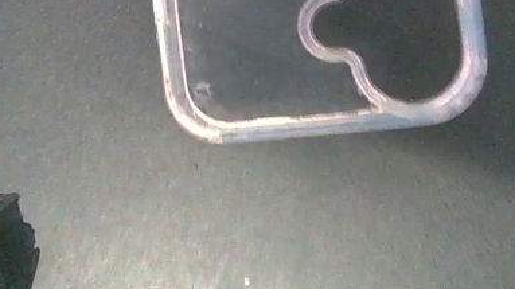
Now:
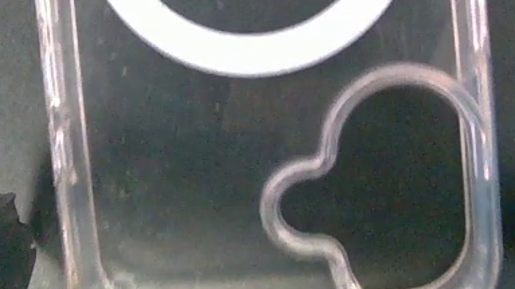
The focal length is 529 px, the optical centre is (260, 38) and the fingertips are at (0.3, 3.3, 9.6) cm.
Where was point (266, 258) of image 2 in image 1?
[305, 77]
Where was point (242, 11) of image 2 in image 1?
out of view
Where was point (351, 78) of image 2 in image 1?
out of view
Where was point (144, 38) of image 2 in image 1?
out of view
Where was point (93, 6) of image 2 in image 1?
out of view
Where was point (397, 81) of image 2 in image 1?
out of view
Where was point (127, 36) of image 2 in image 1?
out of view
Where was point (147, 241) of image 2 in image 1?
[218, 59]
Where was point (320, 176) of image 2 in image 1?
[340, 0]
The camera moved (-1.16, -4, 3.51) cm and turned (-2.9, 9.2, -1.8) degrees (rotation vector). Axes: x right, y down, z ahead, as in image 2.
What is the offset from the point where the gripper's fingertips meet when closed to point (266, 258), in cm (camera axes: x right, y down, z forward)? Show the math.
Match in image 1: (305, 77)
Lens distortion: small
With the camera's turn undone = (305, 77) rotated by (2.9, -9.2, 1.8) degrees = (219, 50)
Shift in y = 50 - 258 = -208 px
Pixels from centre = 50 - 38 = 12 px
Depth = (focal length · move down - pixels from centre · move ahead) / shift = (529 · (-4) - 12 · 3.51) / (-208) = (-2116 - 42.12) / (-208) = -2158.12 / (-208) = 10.4 cm
Right of the camera = (x - centre x) · depth / focal length = (266 - 260) · 10.4 / 529 = 0.1 cm
Down from the camera = (y - centre y) · depth / focal length = (258 - 38) · 10.4 / 529 = 4.3 cm
Offset = (right, down, depth) - fingertips = (0.1, 4.3, 10.4) - (0.3, 3.3, 9.6) = (-0.2, 1.0, 0.8) cm
Between the fingers? maybe
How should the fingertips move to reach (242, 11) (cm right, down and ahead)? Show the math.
Match in image 1: out of view, so can't triangulate
Depth ≈ 9.5 cm
Right of the camera = (x - centre x) · depth / focal length = (242 - 260) · 9.5 / 529 = -0.3 cm
Down from the camera = (y - centre y) · depth / focal length = (11 - 38) · 9.5 / 529 = -0.5 cm
Offset = (right, down, depth) - fingertips = (-0.3, -0.5, 9.5) - (0.3, 3.3, 9.6) = (-0.6, -3.8, -0.1) cm
Between the fingers? no
